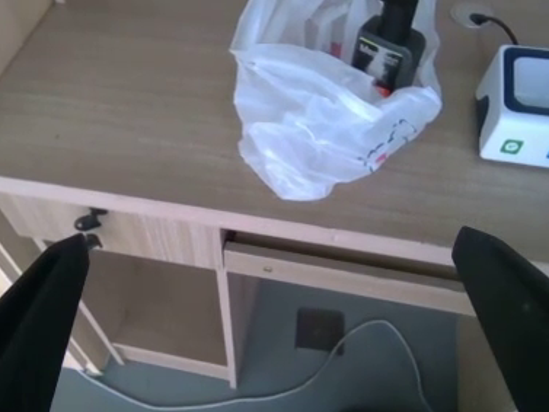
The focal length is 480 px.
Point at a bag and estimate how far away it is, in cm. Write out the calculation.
Location: (326, 130)
Opposite edges: (234, 101), (439, 91)
Span in pixels = sqrt((439 - 234)^2 + (101 - 91)^2) = 205 px
Physical span: about 19.5 cm
Depth = focal length * physical span / span in pixels = 480 * 19.5 / 205 = 45.7 cm
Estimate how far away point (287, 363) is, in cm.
115.0
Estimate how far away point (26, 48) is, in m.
0.638
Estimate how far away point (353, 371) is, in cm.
113.5
